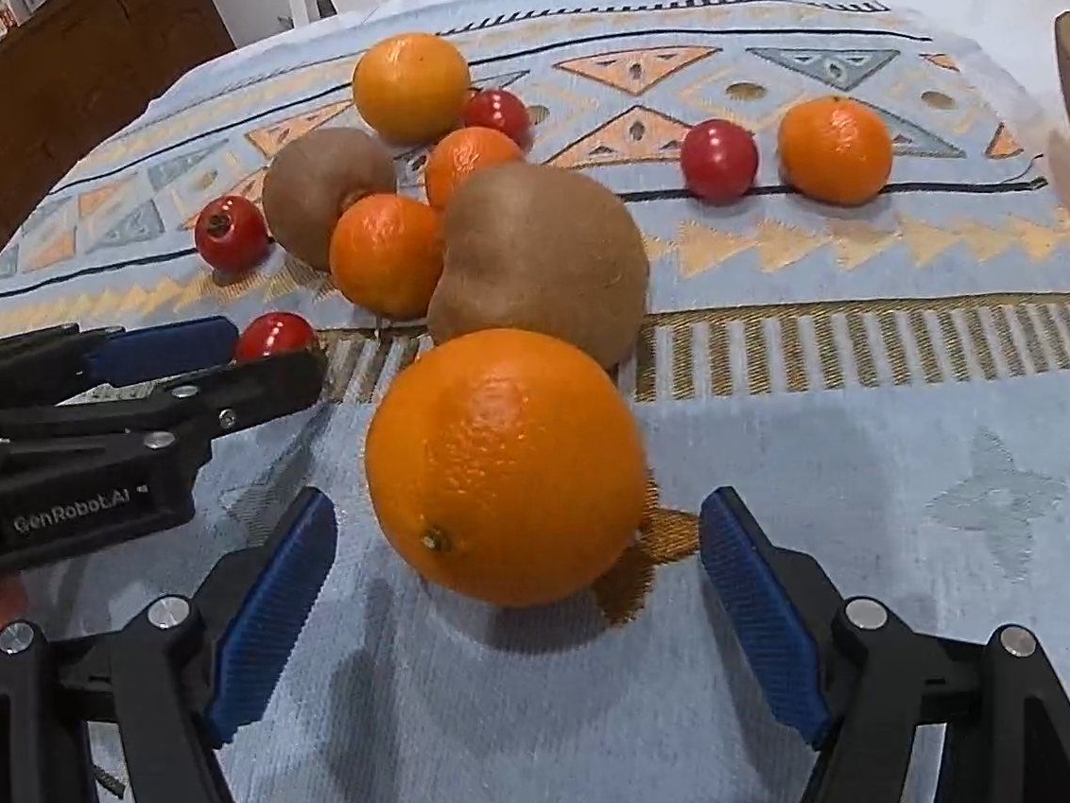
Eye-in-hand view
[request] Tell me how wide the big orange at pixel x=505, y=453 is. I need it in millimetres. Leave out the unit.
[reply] 52
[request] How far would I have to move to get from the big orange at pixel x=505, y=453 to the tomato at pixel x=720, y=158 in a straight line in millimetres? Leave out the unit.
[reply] 140
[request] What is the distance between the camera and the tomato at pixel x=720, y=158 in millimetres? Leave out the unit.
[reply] 184
